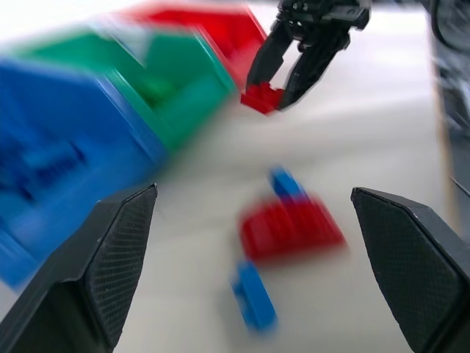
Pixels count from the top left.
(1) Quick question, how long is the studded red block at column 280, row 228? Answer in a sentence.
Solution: I'd say 6.1 cm.
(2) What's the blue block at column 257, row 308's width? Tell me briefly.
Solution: Somewhere near 1.6 cm.
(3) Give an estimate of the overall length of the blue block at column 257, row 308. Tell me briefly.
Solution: around 3.7 cm
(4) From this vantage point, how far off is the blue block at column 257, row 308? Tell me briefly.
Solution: Roughly 14.4 cm from the viewpoint.
